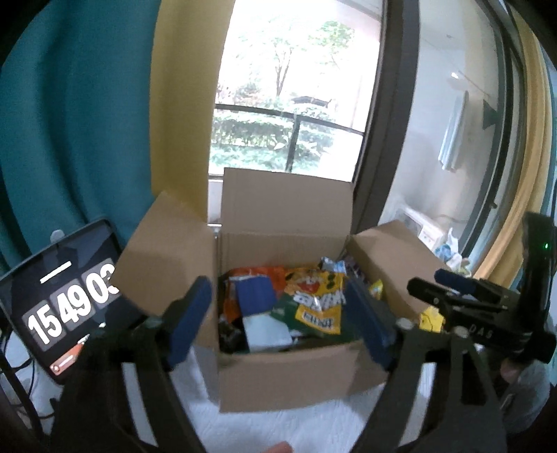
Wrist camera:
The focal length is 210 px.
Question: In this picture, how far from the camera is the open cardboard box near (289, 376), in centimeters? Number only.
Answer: 17.9

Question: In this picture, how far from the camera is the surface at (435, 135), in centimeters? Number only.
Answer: 124.1

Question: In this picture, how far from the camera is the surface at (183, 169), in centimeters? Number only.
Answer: 26.8

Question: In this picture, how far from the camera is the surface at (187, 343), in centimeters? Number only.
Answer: 7.8

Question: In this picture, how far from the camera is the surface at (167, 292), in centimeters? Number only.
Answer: 17.3

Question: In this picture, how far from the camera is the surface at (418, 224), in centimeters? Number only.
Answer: 173.2

